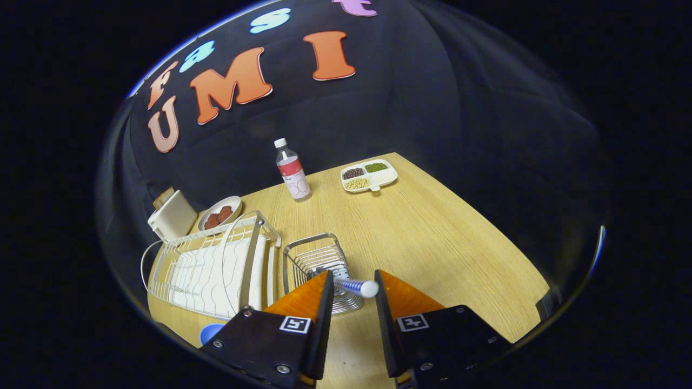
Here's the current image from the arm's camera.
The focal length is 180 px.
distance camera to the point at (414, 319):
6.5 cm
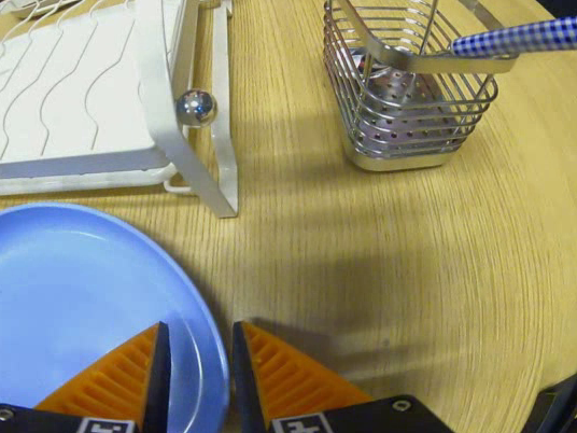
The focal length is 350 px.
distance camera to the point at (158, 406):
8.7 cm
